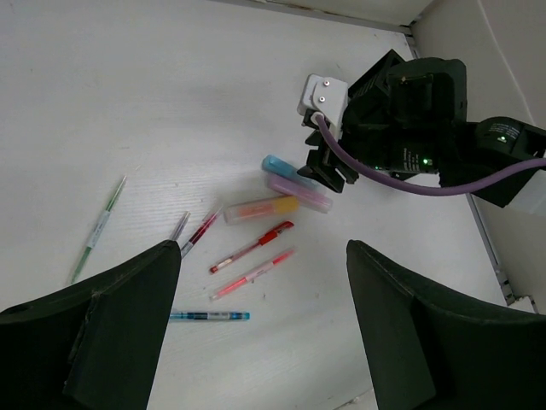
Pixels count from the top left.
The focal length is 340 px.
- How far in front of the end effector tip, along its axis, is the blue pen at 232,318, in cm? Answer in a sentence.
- Depth-wise, along the approach, the blue pen at 232,318 lies in front of the fingers by 8.6 centimetres.
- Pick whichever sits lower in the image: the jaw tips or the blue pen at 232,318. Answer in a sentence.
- In the image, the blue pen at 232,318 appears lower than the jaw tips.
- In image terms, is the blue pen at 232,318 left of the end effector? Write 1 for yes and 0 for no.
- 1
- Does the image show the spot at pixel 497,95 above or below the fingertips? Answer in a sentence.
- In the image, the spot at pixel 497,95 is above the fingertips.
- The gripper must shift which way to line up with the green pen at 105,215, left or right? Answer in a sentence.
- To bring the tool in line with the green pen at 105,215, nudge it left.
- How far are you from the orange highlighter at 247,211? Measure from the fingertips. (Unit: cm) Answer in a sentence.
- The straight-line distance between the gripper tips and the orange highlighter at 247,211 is 34.3 centimetres.
